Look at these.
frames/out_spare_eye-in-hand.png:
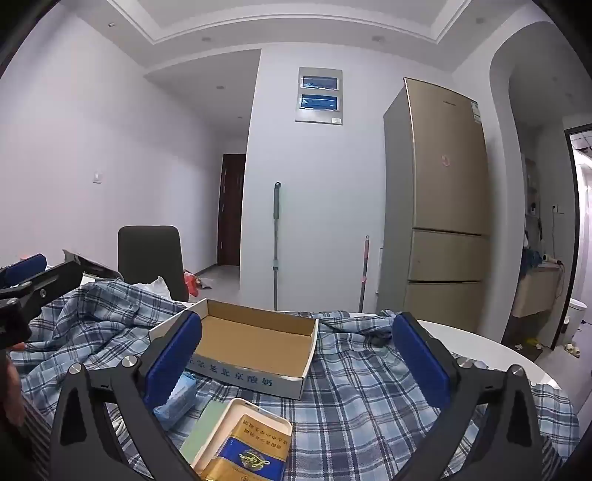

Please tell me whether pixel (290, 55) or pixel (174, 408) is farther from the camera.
Pixel (290, 55)
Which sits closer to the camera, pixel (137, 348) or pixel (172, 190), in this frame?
Pixel (137, 348)
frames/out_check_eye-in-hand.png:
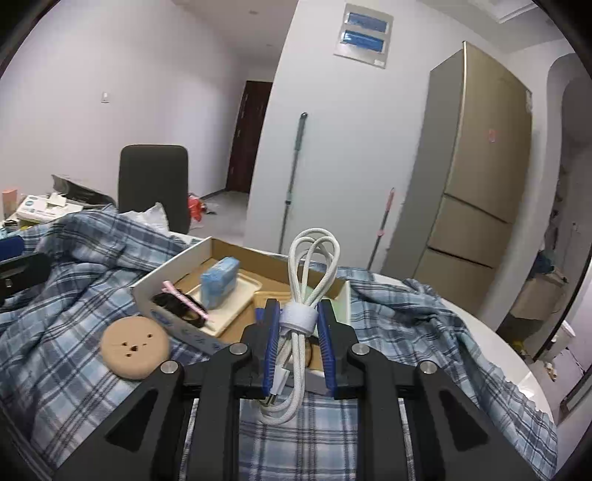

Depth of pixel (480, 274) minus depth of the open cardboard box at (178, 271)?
1.9 ft
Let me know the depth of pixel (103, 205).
1.2 ft
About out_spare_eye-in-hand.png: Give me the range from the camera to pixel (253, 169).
4.7 ft
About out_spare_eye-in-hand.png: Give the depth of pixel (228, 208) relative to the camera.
13.5 ft
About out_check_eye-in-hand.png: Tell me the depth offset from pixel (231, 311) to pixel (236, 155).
11.6 ft
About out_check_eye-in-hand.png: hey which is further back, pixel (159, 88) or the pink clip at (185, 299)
Pixel (159, 88)
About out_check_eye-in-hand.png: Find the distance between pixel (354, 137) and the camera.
3.9 ft
